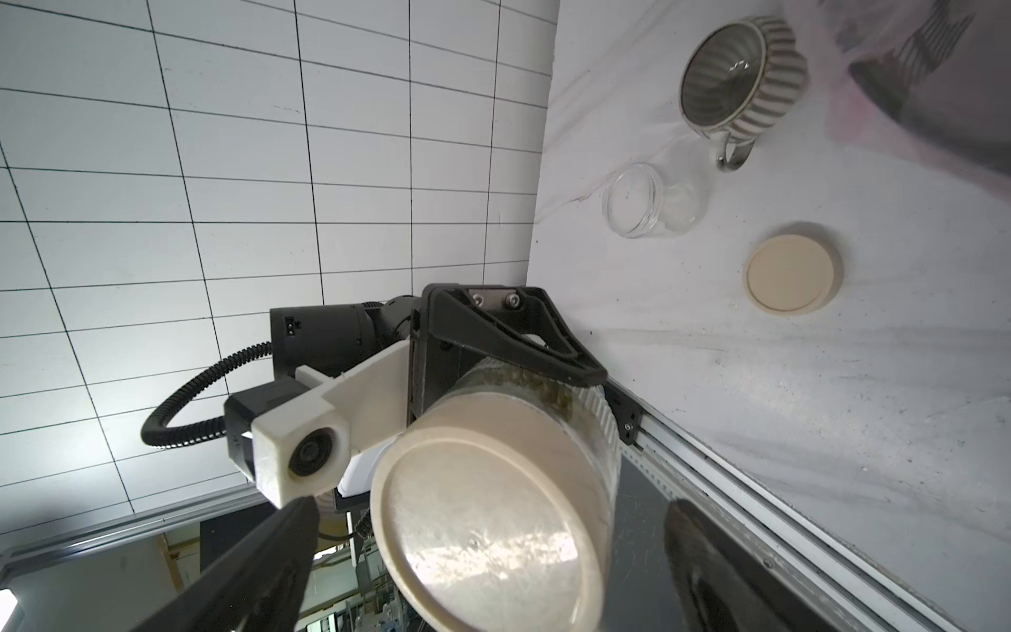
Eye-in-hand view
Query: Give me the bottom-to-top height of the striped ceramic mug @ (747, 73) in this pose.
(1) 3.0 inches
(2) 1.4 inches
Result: 1
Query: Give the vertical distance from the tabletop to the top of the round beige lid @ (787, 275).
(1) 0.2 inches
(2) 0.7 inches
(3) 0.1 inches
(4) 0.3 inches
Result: 2
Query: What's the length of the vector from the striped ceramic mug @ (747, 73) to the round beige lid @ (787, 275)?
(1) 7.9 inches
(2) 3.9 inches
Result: 1
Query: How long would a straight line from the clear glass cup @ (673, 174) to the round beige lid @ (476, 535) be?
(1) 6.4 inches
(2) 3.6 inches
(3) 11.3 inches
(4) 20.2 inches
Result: 4
